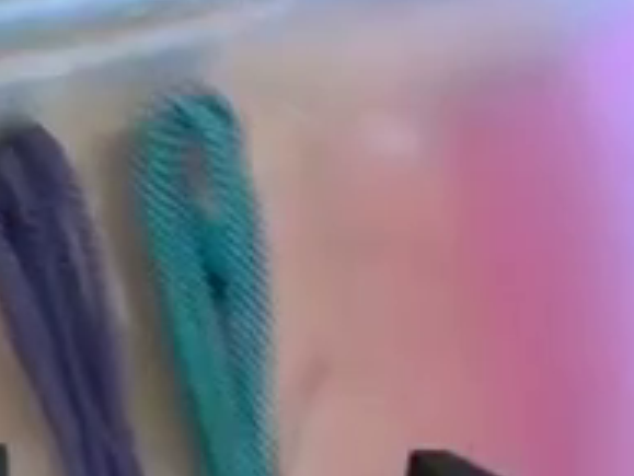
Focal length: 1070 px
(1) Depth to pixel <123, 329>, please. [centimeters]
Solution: ~19.2 centimeters
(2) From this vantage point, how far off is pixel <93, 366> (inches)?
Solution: ~7.2 inches
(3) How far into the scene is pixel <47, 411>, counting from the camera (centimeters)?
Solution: ~18.1 centimeters
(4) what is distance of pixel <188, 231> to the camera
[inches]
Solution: ~7.5 inches
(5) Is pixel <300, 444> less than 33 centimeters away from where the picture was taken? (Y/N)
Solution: Y
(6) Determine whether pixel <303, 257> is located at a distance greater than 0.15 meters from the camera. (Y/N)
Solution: Y
